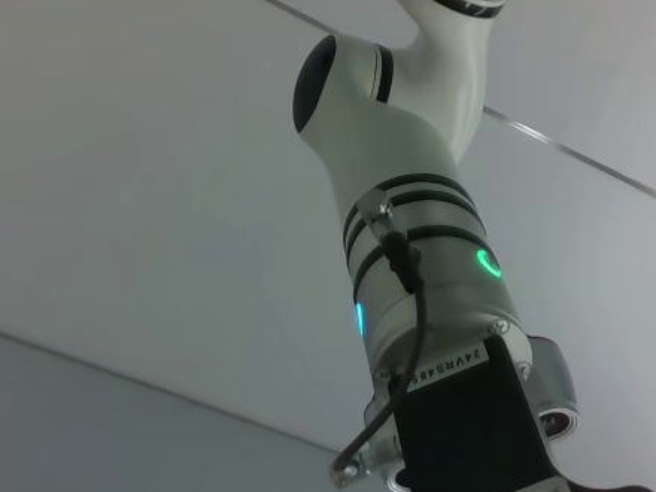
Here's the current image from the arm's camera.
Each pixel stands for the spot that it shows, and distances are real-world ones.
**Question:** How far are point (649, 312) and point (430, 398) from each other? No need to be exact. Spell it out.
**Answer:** Six hundred millimetres.

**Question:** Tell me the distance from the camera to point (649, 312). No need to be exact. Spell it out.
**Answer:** Eight hundred thirty-four millimetres.

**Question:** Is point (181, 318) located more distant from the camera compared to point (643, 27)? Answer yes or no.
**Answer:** Yes.

